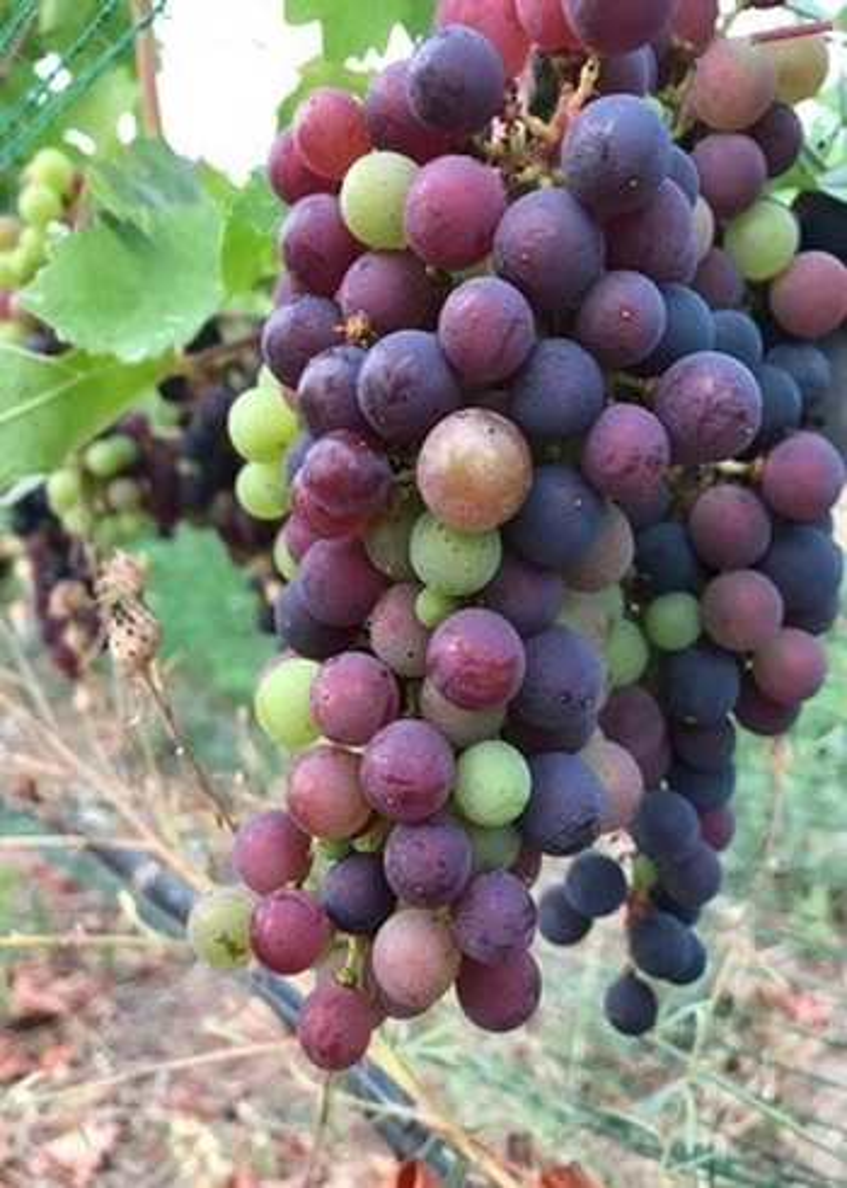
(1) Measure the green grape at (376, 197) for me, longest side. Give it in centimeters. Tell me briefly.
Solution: That's around 1.3 cm.
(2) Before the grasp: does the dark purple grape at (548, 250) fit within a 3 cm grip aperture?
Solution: yes
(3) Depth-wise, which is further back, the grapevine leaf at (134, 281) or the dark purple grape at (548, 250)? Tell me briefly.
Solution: Looks like the grapevine leaf.
